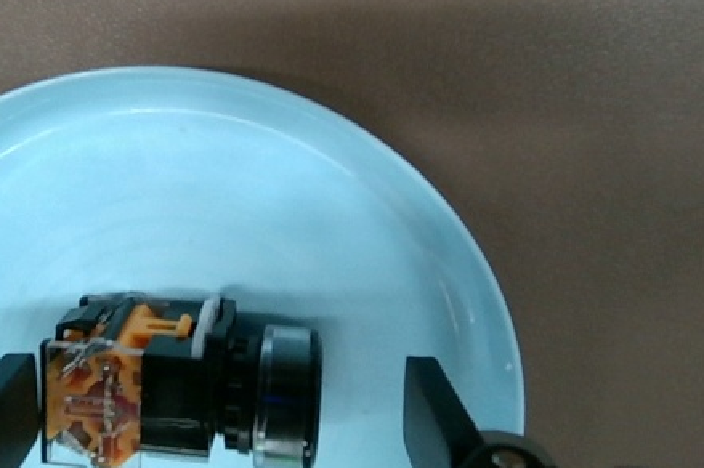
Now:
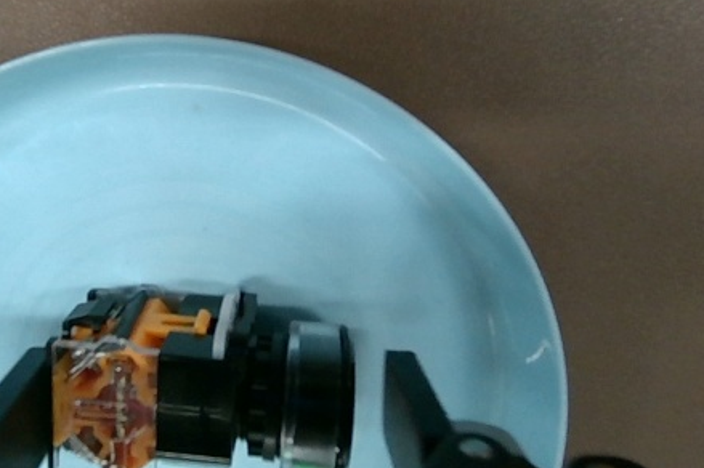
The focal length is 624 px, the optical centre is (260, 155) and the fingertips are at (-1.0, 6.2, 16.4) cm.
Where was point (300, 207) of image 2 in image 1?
[278, 221]
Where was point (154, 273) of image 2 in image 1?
[143, 280]
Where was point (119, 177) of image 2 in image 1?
[111, 193]
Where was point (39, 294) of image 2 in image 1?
[39, 300]
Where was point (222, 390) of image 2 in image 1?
[200, 388]
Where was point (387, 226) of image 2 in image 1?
[358, 239]
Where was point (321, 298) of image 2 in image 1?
[295, 304]
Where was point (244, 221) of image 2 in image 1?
[226, 234]
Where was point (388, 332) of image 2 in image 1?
[358, 335]
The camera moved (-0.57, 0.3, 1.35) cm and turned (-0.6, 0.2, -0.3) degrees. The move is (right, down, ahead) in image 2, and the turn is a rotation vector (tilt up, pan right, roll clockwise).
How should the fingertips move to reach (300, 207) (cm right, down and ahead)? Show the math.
Same point in image 1: (278, 221)
Lens distortion: small
Without the rotation = (278, 221) rotated by (0.6, -0.2, 0.3) degrees = (275, 214)
Shift in x = 275 - 300 = -25 px
Pixels from centre = 275 - 260 = 15 px
Depth = (focal length · move right - pixels from centre · move ahead) / shift = (624 · (-0.57) - 15 · 1.35) / (-25) = (-355.68 - 20.25) / (-25) = -375.93 / (-25) = 15.0 cm
Right of the camera = (x - centre x) · depth / focal length = (300 - 260) · 15.0 / 624 = 1.0 cm
Down from the camera = (y - centre y) · depth / focal length = (207 - 155) · 15.0 / 624 = 1.2 cm
Offset = (right, down, depth) - fingertips = (1.0, 1.2, 15.0) - (-1.0, 6.2, 16.4) = (2.0, -5.0, -1.4) cm
Would the fingertips close on that exact spot? no
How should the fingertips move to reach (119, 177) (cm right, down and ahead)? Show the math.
Same point in image 1: (111, 193)
Lens distortion: small
Without the rotation = (111, 193) rotated by (0.6, -0.2, 0.3) degrees = (109, 186)
Shift in x = 109 - 119 = -10 px
Pixels from centre = 109 - 260 = -151 px
Depth = (focal length · move right - pixels from centre · move ahead) / shift = (624 · (-0.57) - (-151) · 1.35) / (-10) = (-355.68 - (-203.85)) / (-10) = -151.83 / (-10) = 15.2 cm
Right of the camera = (x - centre x) · depth / focal length = (119 - 260) · 15.2 / 624 = -3.4 cm
Down from the camera = (y - centre y) · depth / focal length = (177 - 155) · 15.2 / 624 = 0.5 cm
Offset = (right, down, depth) - fingertips = (-3.4, 0.5, 15.2) - (-1.0, 6.2, 16.4) = (-2.4, -5.7, -1.2) cm
Would the fingertips close on that exact spot? no
